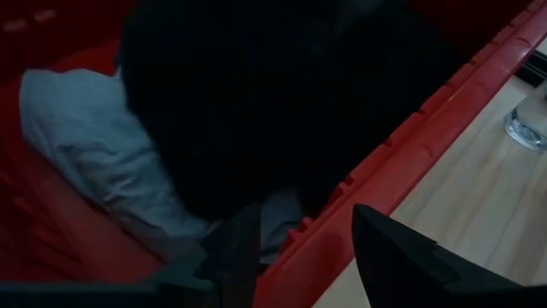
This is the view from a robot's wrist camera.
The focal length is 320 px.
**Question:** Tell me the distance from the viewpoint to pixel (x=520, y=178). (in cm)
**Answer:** around 45.5 cm

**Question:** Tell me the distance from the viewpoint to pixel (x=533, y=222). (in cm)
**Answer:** around 41.6 cm

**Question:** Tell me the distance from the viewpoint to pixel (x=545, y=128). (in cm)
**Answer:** around 46.1 cm

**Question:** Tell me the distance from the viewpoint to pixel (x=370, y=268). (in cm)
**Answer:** around 8.8 cm

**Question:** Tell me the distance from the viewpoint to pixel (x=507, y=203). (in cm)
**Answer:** around 42.8 cm

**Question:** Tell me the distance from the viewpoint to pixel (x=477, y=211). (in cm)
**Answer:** around 41.6 cm

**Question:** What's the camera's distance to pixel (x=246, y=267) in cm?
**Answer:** around 7.8 cm

